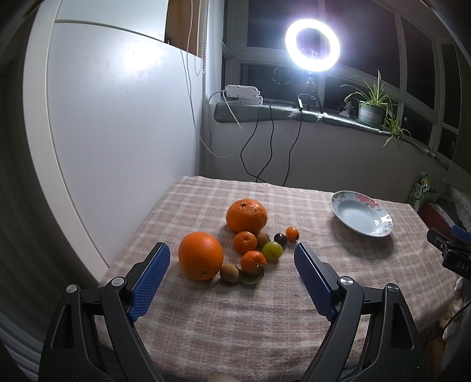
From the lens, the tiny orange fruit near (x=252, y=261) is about 9 in away.
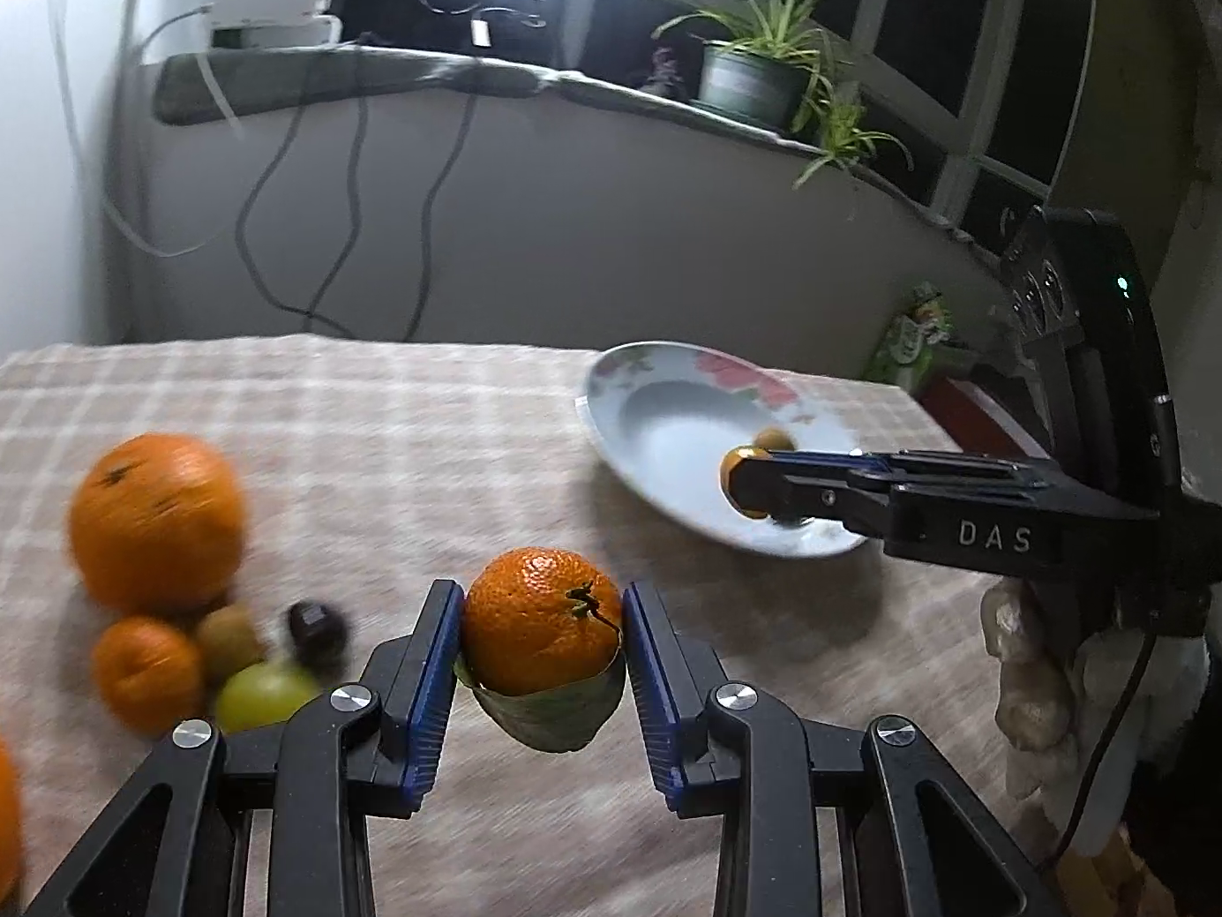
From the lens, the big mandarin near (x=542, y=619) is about 4 in away.
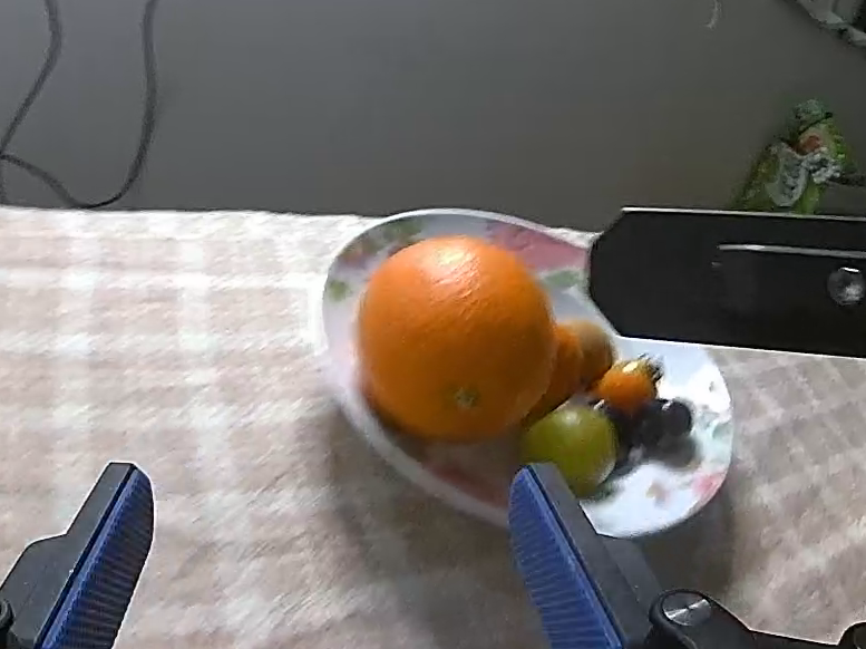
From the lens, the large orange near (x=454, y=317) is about 8 in away.
